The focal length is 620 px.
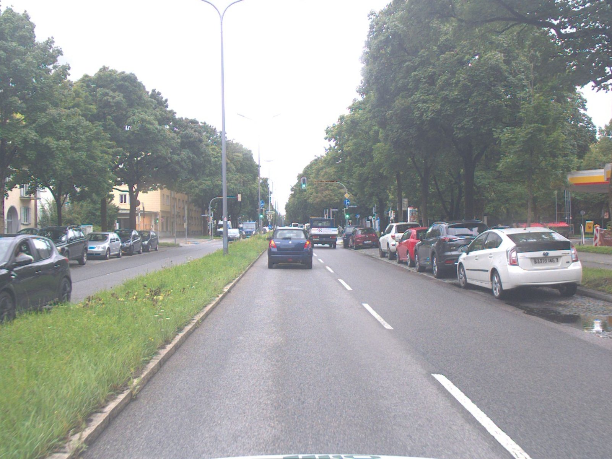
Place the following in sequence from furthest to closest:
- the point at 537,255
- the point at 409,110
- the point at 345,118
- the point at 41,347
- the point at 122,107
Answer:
1. the point at 345,118
2. the point at 122,107
3. the point at 409,110
4. the point at 537,255
5. the point at 41,347

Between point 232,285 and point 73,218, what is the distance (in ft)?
158

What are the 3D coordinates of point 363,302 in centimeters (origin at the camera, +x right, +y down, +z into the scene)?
(119, 146, 1289)

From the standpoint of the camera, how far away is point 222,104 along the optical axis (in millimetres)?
24073

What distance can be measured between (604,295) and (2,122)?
27.9m

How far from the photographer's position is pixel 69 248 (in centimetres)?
1245

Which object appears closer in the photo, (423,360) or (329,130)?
(423,360)

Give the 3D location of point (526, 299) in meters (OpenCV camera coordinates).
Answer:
(4.84, 1.46, 13.59)

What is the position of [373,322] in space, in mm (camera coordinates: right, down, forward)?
(1082, 1434, 10001)

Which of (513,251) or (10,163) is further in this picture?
(10,163)

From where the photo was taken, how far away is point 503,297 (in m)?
13.7

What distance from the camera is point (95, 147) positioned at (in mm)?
35119

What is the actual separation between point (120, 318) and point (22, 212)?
51054mm

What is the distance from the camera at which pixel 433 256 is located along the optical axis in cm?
1986

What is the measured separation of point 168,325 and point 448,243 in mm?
12558

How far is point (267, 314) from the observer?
35.7ft

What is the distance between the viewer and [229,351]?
298 inches

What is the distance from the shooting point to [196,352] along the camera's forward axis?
7.53 m

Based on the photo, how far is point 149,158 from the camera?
155 ft

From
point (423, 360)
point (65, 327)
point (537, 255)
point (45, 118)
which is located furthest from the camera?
point (45, 118)

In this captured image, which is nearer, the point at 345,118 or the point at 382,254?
the point at 382,254

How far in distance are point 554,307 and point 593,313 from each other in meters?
1.27

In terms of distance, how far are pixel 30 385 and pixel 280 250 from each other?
1798 cm
